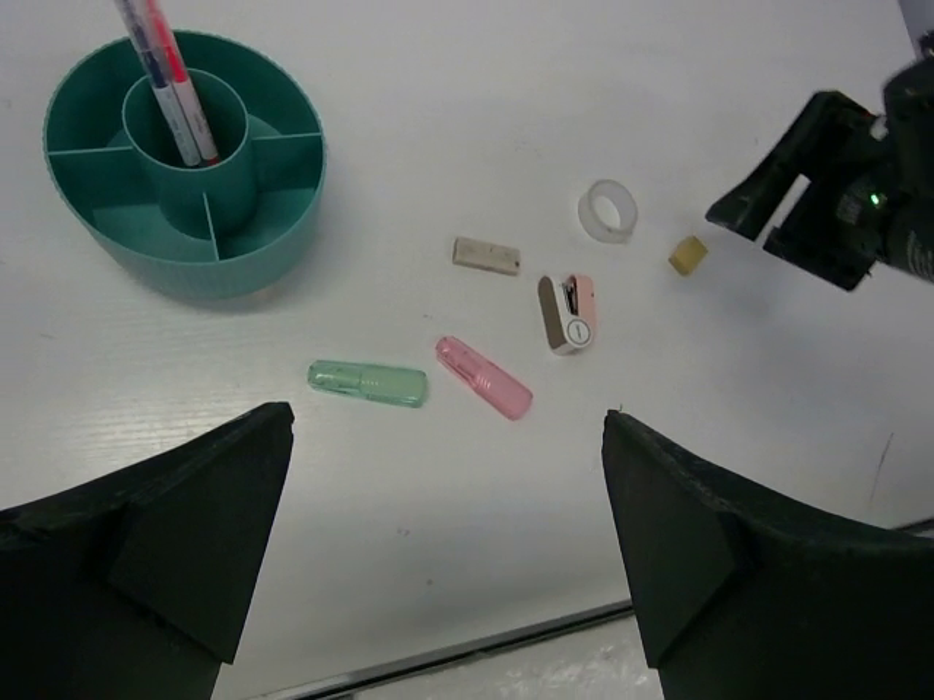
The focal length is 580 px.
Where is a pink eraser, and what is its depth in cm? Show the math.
Location: (483, 376)
Edge pixels: (438, 339), (527, 411)
Size in the image = sqrt((527 - 438)**2 + (411 - 339)**2) = 114 px
Real size ~ 8.8 cm
Distance from the camera = focal length * real size / size in the image = 580 * 8.8 / 114 = 44.8 cm
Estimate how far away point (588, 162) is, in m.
0.52
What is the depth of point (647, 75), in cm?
56.3
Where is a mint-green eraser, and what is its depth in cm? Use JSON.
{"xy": [368, 384], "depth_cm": 41.1}
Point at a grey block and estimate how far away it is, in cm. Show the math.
Location: (486, 255)
Edge pixels: (453, 249), (520, 263)
Size in the image = sqrt((520 - 453)**2 + (263 - 249)**2) = 68 px
Real size ~ 5.6 cm
Distance from the camera = focal length * real size / size in the image = 580 * 5.6 / 68 = 47.8 cm
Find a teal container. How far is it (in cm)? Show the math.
Location: (219, 270)
Edge pixels: (102, 247), (281, 68)
Size in the image = sqrt((281 - 102)**2 + (247 - 68)**2) = 253 px
Real size ~ 15.2 cm
Distance from the camera = focal length * real size / size in the image = 580 * 15.2 / 253 = 34.8 cm
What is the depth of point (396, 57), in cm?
48.4
